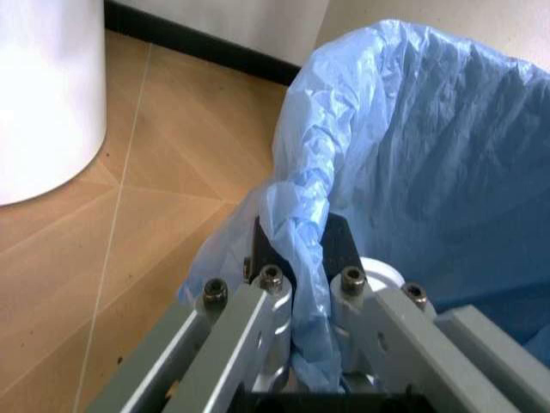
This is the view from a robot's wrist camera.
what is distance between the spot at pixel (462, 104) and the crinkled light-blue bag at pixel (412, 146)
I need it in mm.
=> about 31 mm
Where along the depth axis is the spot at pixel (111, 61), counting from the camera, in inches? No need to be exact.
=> about 27 in
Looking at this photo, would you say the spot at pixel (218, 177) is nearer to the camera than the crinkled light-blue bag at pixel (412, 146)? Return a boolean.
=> false
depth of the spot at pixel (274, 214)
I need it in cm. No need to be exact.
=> about 9 cm
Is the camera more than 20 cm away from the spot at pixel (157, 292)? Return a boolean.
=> true
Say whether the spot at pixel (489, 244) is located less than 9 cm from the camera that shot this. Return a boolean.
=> false
